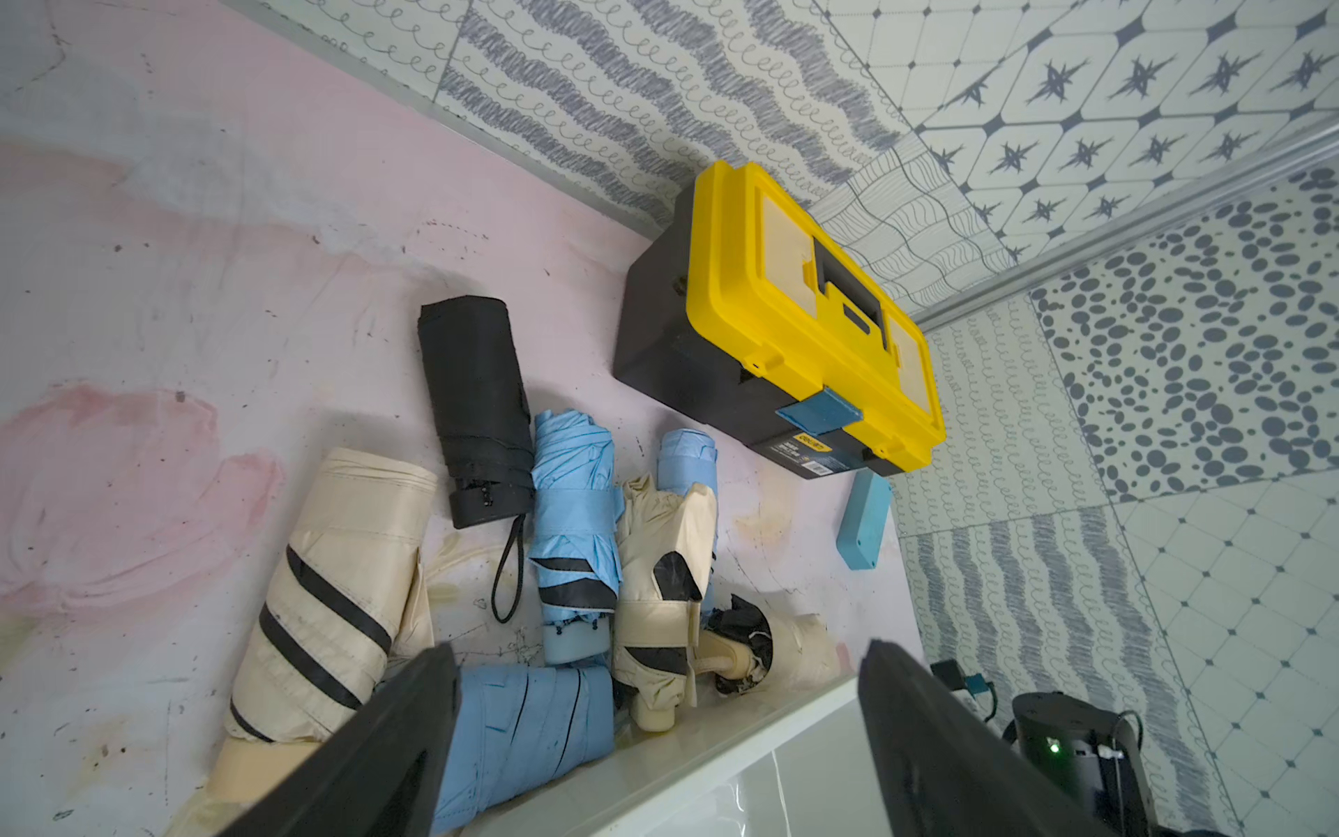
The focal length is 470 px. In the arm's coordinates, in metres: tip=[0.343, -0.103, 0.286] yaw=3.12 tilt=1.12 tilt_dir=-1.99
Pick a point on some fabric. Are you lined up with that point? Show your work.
Fabric: pixel (337, 600)
Going straight down, the gripper lands at: (379, 683)
Gap right in the image ≈ -0.038 m
Gap up in the image ≈ 0.035 m
Image right, in the arm's axes = (cos(yaw), sin(yaw)) = (cos(3.12), sin(3.12)) = (-1.000, 0.022)
Image up, in the arm's axes = (-sin(yaw), cos(yaw)) = (-0.022, -1.000)
Move = gap right * image right + gap up * image up = -0.038 * (-1.000, 0.022) + 0.035 * (-0.022, -1.000) = (0.037, -0.036) m
Target = tip + move = (0.343, -0.103) + (0.037, -0.036) = (0.380, -0.139) m
Distance to move = sqrt(0.037^2 + (-0.036)^2) = 0.052 m
Lined up (within 0.02 m)? 0.052 >= 0.02, so no
